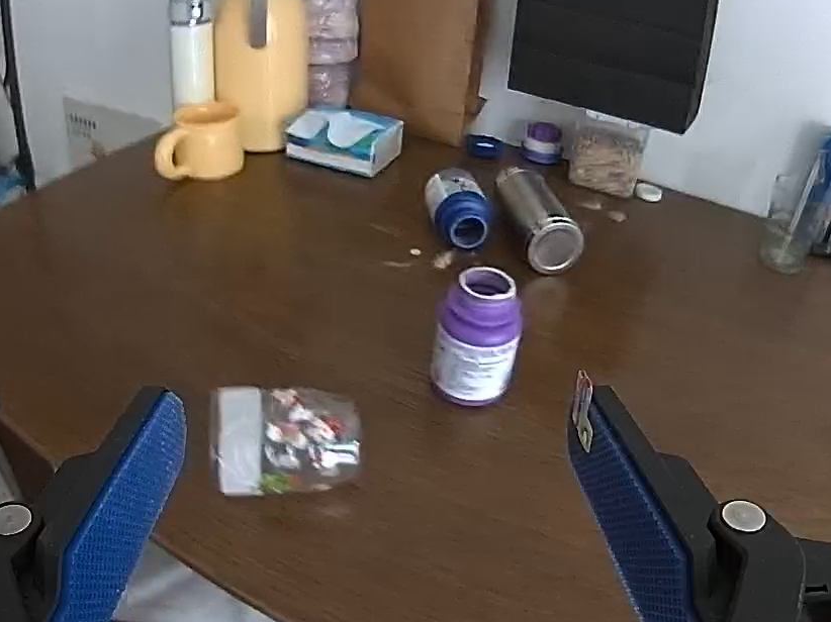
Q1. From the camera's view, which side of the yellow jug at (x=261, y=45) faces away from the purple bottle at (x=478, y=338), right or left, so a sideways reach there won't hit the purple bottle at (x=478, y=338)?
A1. Left.

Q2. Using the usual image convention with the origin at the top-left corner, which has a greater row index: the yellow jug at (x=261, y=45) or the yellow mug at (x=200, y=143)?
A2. The yellow mug.

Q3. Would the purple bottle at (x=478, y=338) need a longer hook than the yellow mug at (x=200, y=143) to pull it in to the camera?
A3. No.

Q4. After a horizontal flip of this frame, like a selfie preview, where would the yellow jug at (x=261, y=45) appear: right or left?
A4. Right.

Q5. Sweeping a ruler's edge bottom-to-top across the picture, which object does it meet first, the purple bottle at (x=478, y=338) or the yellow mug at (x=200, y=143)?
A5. The purple bottle.

